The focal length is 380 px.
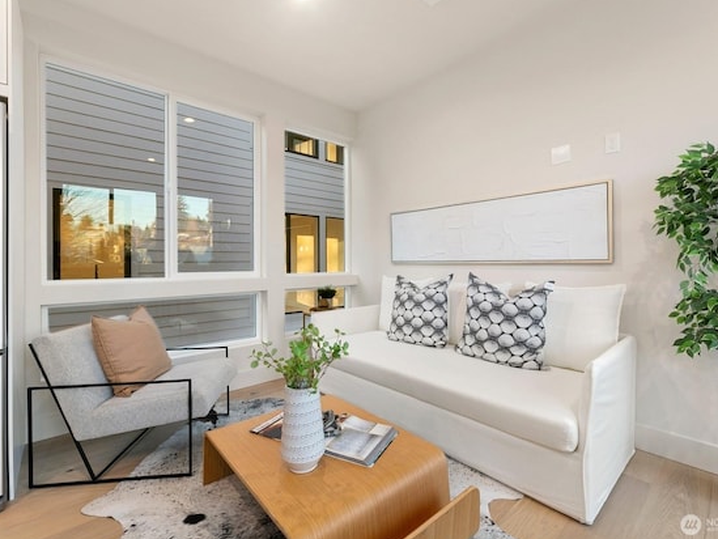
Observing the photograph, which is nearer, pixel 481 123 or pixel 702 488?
pixel 702 488

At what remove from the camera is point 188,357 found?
2925 mm

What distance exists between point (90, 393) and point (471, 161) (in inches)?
118

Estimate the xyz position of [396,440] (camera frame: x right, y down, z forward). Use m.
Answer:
(0.17, 0.75, 1.66)

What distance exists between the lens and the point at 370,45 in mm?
2933

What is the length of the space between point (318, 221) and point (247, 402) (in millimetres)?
2015

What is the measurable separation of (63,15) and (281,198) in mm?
1883

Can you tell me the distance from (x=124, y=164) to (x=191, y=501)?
236 centimetres

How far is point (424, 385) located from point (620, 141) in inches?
75.0

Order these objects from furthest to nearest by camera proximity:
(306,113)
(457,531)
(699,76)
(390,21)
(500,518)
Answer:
(306,113) > (390,21) > (699,76) > (500,518) > (457,531)

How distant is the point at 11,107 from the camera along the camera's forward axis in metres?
1.79

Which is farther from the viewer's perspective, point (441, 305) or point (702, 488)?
point (441, 305)

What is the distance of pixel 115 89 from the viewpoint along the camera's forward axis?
2.85m

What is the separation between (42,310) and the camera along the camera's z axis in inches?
97.4

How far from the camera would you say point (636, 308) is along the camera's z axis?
2.24 meters

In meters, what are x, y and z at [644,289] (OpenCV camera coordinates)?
(1.69, 0.12, 2.20)

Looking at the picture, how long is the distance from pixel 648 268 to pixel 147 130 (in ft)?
11.8

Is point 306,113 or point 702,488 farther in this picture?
point 306,113

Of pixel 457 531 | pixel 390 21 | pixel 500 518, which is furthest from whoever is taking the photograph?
pixel 390 21

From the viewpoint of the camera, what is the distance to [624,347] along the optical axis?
6.41 feet

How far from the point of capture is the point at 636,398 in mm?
2243

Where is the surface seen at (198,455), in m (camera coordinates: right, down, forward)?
(-0.93, 1.08, 2.19)

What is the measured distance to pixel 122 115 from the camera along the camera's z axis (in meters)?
2.87
